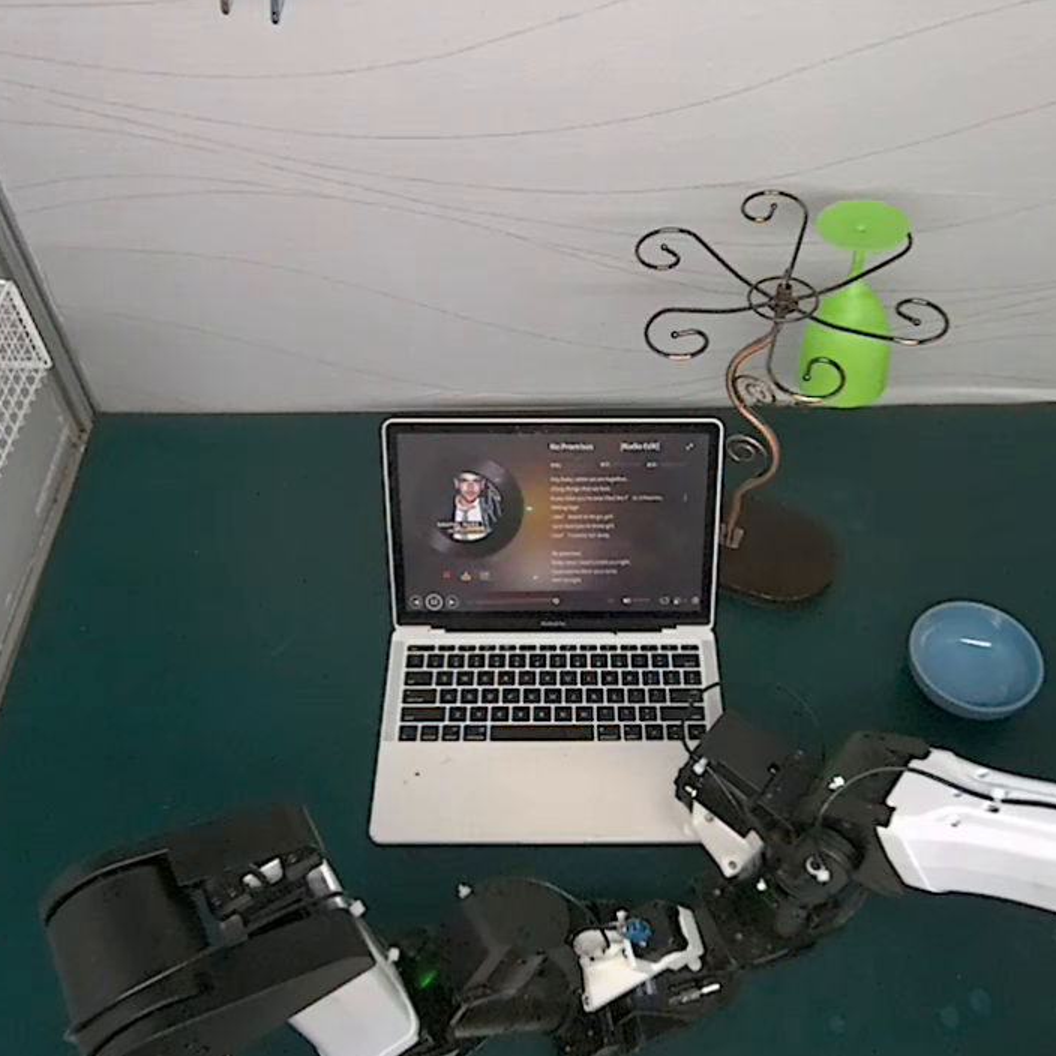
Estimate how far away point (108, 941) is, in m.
0.470
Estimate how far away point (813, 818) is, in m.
0.619
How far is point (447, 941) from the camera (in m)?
0.698
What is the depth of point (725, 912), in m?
0.747
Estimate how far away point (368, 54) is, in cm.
94.6
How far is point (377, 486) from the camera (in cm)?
100.1
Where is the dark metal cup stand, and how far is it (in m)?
(783, 555), 1.099 m
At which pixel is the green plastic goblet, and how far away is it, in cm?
(845, 350), 97.6 cm
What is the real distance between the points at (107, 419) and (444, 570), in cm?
50.7
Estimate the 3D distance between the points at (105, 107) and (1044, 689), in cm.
98.7
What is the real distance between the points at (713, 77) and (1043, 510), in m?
0.571
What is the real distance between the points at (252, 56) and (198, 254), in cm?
23.2
